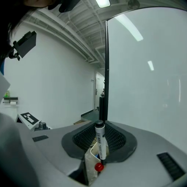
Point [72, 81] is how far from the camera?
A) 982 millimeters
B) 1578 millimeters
B)
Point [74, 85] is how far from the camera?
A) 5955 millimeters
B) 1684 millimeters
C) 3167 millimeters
B)
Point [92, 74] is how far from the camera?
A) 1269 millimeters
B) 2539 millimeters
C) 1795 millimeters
B)
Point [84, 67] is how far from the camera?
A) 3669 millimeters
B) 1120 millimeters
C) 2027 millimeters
C)
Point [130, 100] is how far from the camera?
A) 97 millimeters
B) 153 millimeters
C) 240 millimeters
B)
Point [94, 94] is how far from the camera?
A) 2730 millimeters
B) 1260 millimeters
A)
